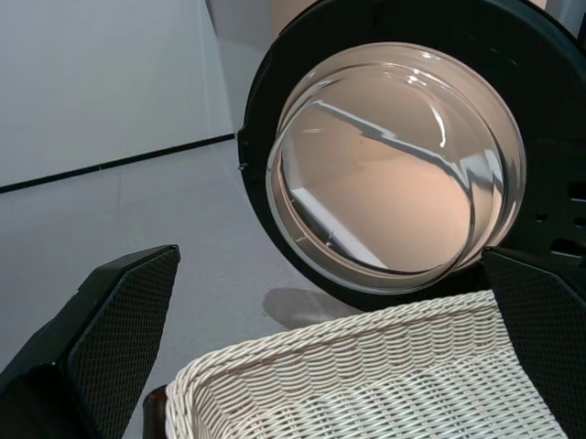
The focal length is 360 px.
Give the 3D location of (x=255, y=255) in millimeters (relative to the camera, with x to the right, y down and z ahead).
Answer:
(-107, 92, 1065)

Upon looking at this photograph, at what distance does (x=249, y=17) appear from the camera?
3.717ft

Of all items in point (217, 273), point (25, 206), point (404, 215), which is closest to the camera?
point (404, 215)

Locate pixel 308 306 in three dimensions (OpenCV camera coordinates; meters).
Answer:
(0.039, 0.198, 0.867)

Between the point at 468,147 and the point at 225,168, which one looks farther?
the point at 225,168

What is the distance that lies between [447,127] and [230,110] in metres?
1.638

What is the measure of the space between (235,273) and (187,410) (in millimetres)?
767

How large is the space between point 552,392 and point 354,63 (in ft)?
1.166

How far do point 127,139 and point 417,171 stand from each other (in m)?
1.726

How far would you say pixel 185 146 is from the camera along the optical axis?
188.9 cm

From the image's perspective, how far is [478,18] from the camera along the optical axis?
0.309m

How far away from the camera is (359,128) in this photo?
0.384 m

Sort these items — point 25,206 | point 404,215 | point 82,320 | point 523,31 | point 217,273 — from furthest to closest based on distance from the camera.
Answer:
point 25,206 → point 217,273 → point 404,215 → point 523,31 → point 82,320

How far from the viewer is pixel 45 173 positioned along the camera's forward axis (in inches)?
67.63

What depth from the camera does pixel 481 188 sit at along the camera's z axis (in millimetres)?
356

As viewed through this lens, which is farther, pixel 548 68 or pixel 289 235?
pixel 289 235

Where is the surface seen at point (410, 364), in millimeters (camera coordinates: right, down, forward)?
(112, 132, 337)

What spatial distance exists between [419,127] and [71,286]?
3.513 ft

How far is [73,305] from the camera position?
0.237 feet

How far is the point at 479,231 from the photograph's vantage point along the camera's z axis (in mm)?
378

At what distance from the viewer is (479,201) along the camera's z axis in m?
0.361

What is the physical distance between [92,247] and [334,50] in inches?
44.15

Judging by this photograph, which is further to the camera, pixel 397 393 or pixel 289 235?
pixel 289 235
